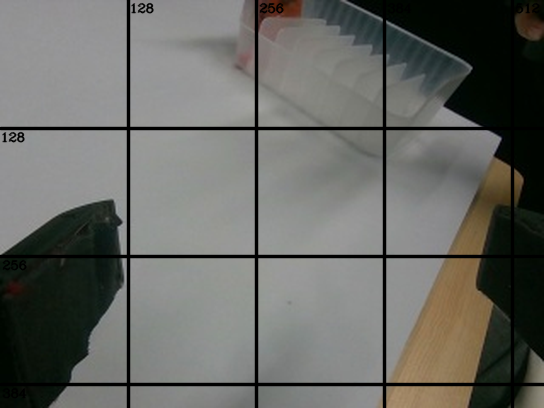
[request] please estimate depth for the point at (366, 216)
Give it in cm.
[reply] 29.3cm
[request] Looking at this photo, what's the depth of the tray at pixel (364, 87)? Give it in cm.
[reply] 33.9cm
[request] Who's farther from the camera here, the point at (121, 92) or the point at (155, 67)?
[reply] the point at (155, 67)
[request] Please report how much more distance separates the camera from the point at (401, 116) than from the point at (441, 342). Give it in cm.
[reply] 9.9cm
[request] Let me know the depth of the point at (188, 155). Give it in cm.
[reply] 27.9cm
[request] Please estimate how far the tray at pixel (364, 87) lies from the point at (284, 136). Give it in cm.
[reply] 8.6cm
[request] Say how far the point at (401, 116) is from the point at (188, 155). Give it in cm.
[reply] 19.9cm
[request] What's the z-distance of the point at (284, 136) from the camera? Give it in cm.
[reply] 34.6cm
